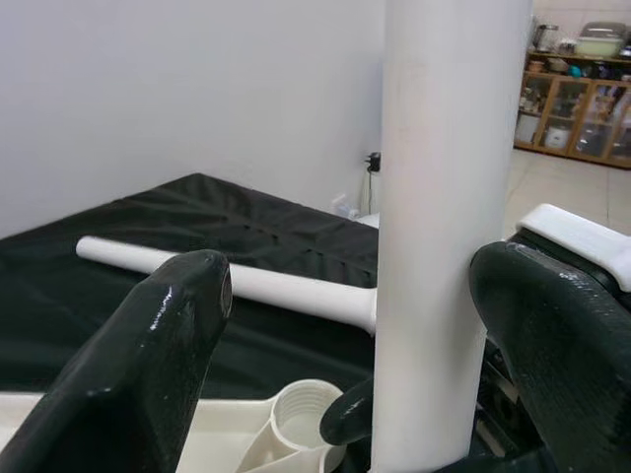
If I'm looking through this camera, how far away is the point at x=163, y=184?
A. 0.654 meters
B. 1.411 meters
A
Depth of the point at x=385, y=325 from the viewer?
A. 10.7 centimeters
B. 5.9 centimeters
A
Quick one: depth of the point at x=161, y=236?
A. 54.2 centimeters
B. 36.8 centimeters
A
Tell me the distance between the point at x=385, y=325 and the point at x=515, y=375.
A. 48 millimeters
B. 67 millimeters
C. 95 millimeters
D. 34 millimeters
D
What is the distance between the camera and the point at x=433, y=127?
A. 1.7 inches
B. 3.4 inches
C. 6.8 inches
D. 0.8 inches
B
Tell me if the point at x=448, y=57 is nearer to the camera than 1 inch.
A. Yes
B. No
B
